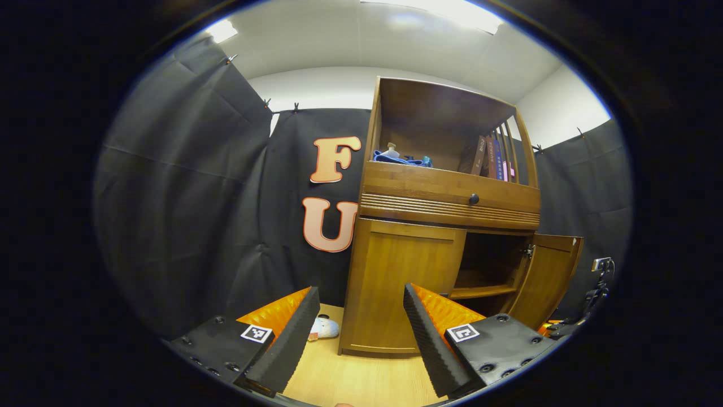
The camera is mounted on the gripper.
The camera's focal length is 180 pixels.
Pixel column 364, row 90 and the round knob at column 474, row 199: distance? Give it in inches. 50.0
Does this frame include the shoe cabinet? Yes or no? yes
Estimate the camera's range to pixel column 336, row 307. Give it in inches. 36.6
